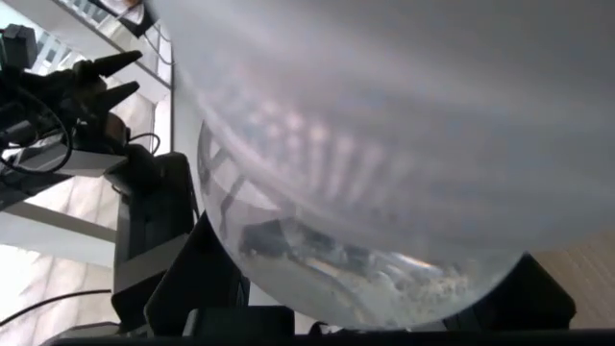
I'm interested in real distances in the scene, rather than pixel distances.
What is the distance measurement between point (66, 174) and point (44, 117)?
0.10 meters

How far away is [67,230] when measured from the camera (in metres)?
1.37

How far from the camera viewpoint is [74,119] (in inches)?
17.38

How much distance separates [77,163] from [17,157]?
0.07 meters

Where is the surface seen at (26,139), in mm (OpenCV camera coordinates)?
(-403, -45, 446)

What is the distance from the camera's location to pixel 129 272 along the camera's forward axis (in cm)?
47.2

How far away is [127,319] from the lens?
45.7cm

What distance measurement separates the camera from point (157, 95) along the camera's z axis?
2675 millimetres

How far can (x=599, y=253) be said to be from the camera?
1.066ft

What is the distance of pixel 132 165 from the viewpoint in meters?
0.53

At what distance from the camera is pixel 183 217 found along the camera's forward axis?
1.733ft

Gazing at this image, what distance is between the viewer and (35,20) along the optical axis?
79.10 inches

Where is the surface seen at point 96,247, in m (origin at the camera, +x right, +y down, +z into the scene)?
(-1.017, 0.368, 1.502)

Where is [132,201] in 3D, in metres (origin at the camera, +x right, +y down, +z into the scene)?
(-0.313, 0.054, 0.558)

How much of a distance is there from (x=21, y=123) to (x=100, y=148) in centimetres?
9.7
